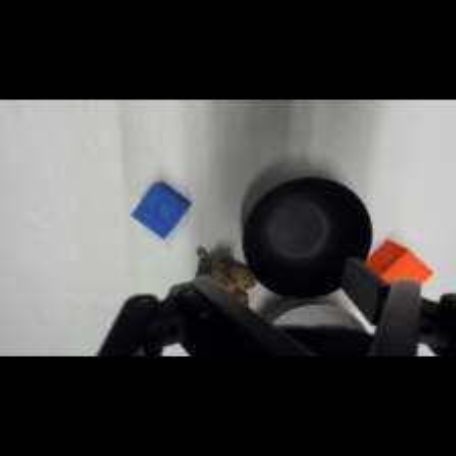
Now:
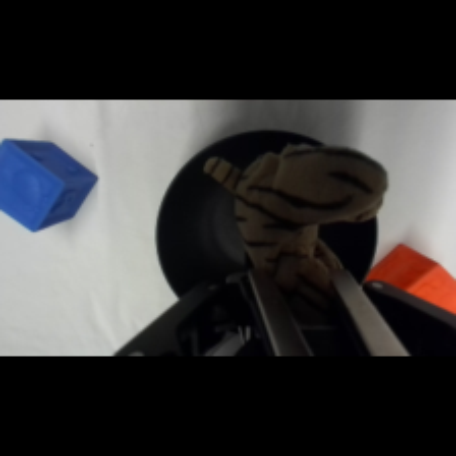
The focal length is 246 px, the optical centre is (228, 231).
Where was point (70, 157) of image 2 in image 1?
[175, 190]
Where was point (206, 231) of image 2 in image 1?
[262, 234]
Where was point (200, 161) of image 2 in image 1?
[269, 194]
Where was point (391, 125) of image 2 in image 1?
[377, 165]
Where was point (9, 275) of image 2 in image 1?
[125, 269]
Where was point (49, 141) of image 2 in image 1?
[163, 181]
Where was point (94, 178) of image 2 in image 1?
[189, 203]
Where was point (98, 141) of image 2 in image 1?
[193, 180]
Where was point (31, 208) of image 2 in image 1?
[163, 224]
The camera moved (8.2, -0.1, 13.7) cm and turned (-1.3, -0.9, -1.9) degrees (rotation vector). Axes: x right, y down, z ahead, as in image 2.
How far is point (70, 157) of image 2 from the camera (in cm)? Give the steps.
In image 1: (175, 190)
Lens distortion: small
Corrected for the turn = (175, 190) rotated by (1.3, 0.9, 1.9) degrees = (180, 183)
Shift in x = 180 - 70 = 110 px
Pixels from centre = 180 - 228 = -48 px
Depth = (focal length * move right - pixels from centre * move ahead) / shift = (246 * 8.2 - (-48) * 13.7) / 110 = (2017.2 - (-657.6)) / 110 = 2674.8 / 110 = 24.3 cm
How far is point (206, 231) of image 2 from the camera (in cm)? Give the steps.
In image 1: (262, 234)
Lens distortion: small
Corrected for the turn = (262, 234) rotated by (1.3, 0.9, 1.9) degrees = (266, 230)
Shift in x = 266 - 206 = 60 px
Pixels from centre = 266 - 228 = 38 px
Depth = (focal length * move right - pixels from centre * move ahead) / shift = (246 * 8.2 - 38 * 13.7) / 60 = (2017.2 - 520.6) / 60 = 1496.6 / 60 = 24.9 cm
